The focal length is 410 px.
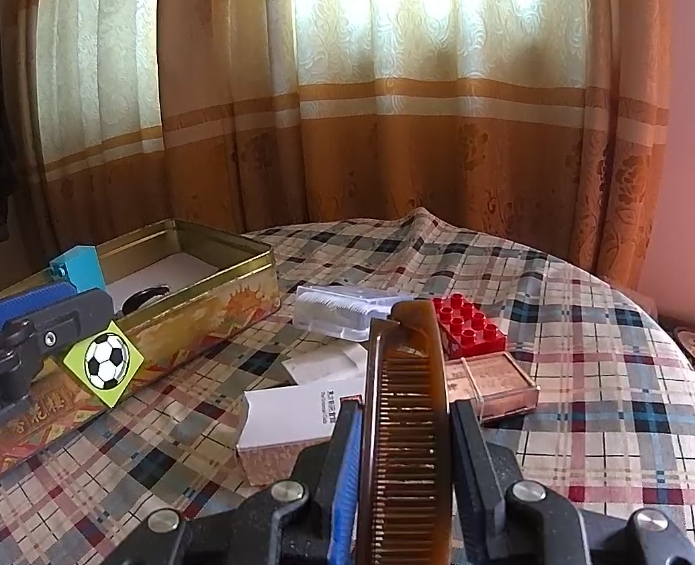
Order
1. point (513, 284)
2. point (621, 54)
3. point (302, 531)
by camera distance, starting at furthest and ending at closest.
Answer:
1. point (621, 54)
2. point (513, 284)
3. point (302, 531)

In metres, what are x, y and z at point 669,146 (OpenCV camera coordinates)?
(0.569, -0.262, 0.549)

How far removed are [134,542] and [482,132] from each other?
2.175ft

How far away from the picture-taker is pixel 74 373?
0.148m

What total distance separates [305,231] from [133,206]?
0.794 metres

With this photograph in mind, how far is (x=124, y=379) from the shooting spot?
0.568ft

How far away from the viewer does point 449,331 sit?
25.1 cm

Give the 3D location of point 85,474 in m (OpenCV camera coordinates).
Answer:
(-0.155, 0.105, 0.183)

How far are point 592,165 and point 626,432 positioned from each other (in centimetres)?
48.8

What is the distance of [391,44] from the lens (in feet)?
1.986

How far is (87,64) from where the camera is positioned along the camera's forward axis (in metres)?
0.933

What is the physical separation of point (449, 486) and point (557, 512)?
0.034 meters

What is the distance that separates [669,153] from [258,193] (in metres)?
0.825

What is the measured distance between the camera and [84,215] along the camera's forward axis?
119.0cm

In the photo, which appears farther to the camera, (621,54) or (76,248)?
(621,54)

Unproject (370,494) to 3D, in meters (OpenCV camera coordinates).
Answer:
(0.004, 0.051, 0.091)

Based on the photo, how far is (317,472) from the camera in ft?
0.269

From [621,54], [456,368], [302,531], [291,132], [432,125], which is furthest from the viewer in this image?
[291,132]

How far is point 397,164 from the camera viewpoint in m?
0.685

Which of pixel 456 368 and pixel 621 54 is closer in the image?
pixel 456 368

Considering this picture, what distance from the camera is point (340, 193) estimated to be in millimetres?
776

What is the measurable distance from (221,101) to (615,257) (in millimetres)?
795

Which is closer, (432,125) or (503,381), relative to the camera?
(503,381)
